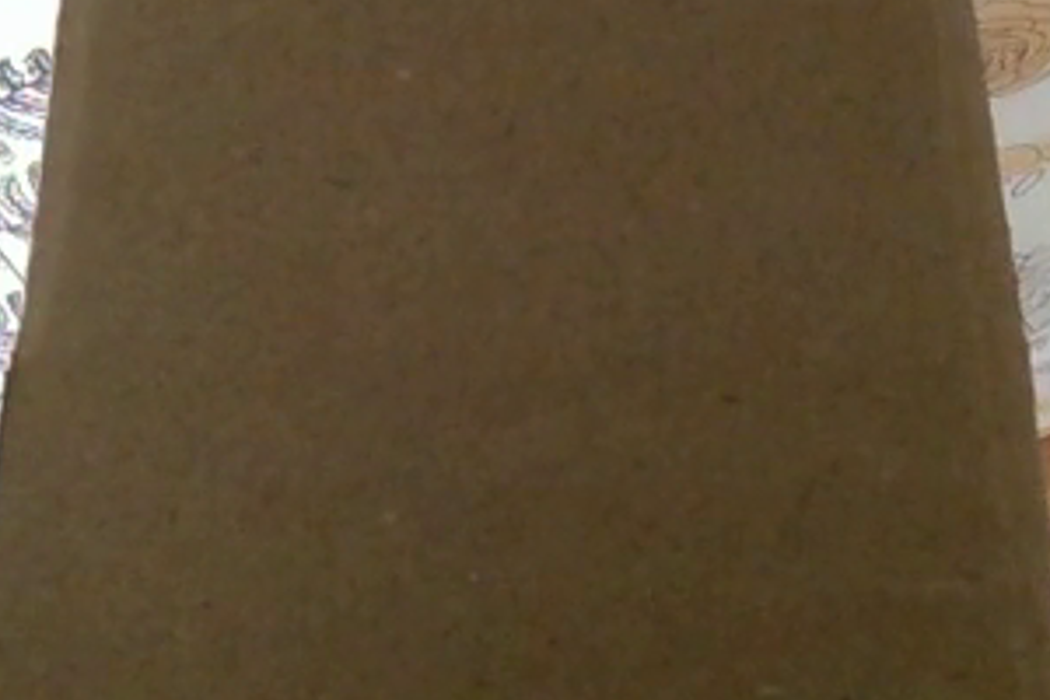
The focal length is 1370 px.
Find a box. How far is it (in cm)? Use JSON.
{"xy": [509, 687], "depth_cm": 6.5}
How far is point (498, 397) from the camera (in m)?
0.07
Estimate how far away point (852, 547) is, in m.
0.07
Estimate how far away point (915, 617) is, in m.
0.07
